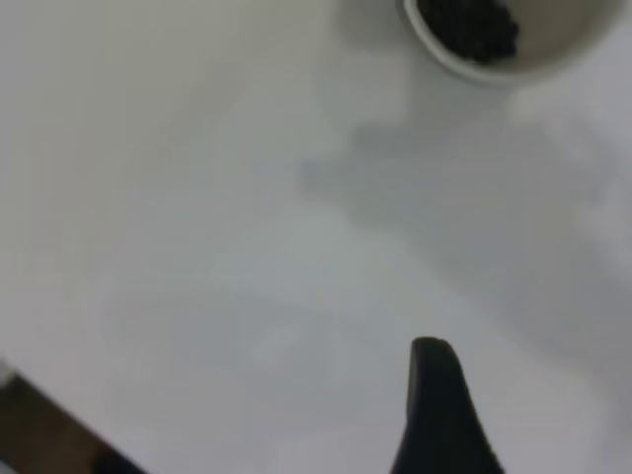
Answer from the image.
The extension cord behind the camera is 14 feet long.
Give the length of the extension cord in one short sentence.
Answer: The extension cord is 14 feet long.
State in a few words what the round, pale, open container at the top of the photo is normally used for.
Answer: Holding food, drink or small items
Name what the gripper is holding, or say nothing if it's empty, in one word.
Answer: Nothing
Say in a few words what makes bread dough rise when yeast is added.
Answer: Carbon dioxide gas from the yeast
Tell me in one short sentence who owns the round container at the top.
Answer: I can't tell from the photo who owns it.
quick q: point column 117, row 337 farther from cam than point column 440, row 297? Yes or no?
Answer: yes
